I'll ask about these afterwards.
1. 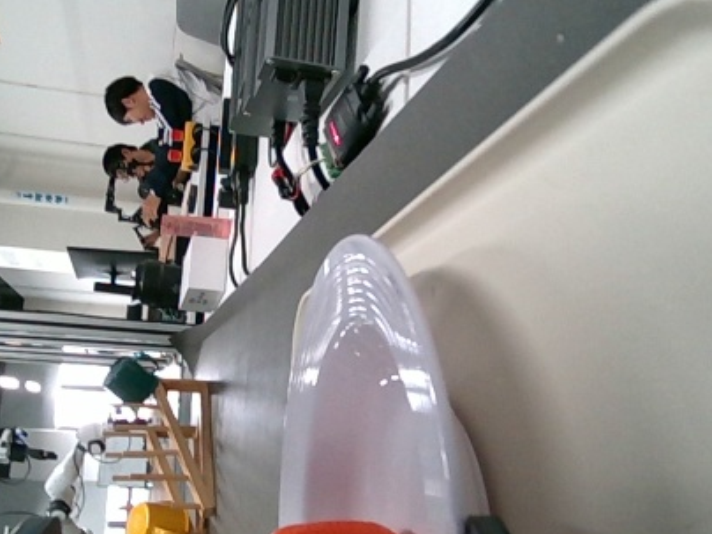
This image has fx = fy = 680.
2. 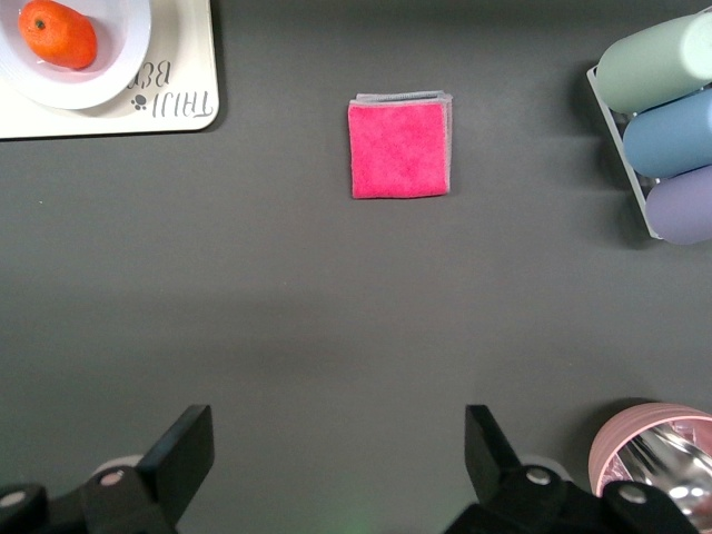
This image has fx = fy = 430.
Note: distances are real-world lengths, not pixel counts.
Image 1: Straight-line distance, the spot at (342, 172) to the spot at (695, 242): 0.31 meters.
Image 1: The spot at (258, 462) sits 0.62 meters from the camera.
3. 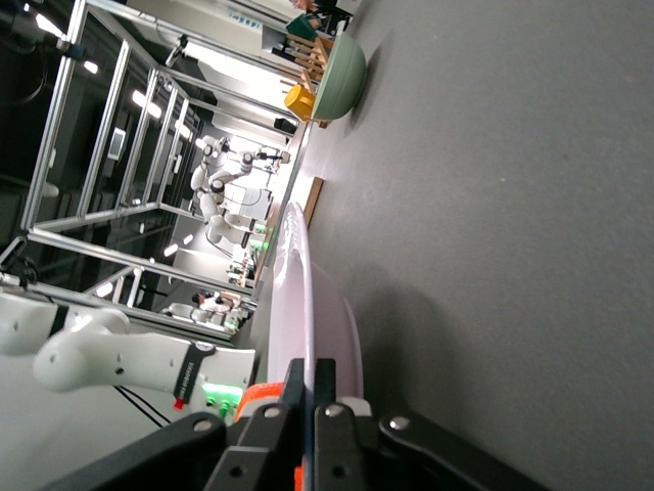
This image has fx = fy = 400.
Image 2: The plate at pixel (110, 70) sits 0.53 meters from the camera.
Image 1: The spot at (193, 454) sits 1.13 meters from the camera.
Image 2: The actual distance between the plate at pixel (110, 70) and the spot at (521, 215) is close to 0.55 meters.
